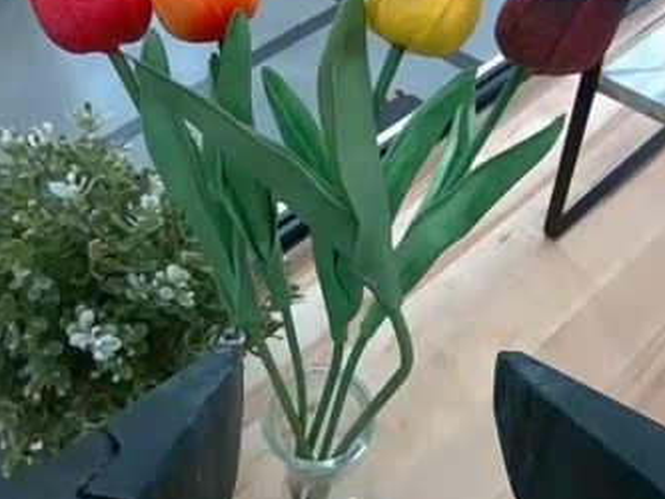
**Question:** Which sits in front relative to the camera, the point at (6, 360) or the tulips located at (360, 76)? Answer in a sentence.
**Answer:** The tulips located at (360, 76) sit closer.

**Question:** Please compare the point at (240, 38) and the point at (544, 356) and say which is nearer to the camera. Answer in a sentence.
**Answer:** I'd say the point at (240, 38).

**Question:** I need the depth offset of the point at (384, 340) relative to the point at (126, 328), please. I need it in centimetres. Tell me briefly.
**Answer:** 18.8 centimetres, approximately.

**Question:** The point at (202, 140) is how far from the camera? I need it in centimetres. Answer in a sentence.
**Answer:** It's roughly 22.1 centimetres from the lens.

**Question:** How far is the tulips located at (360, 76) from the point at (202, 140)? I need it in centimetres. Tell me briefly.
**Answer:** 6.1 centimetres or so.

**Question:** How far does the point at (498, 234) lie from the point of view of this shot? I need it in centimetres. Tell me briefly.
**Answer:** Roughly 49.3 centimetres.

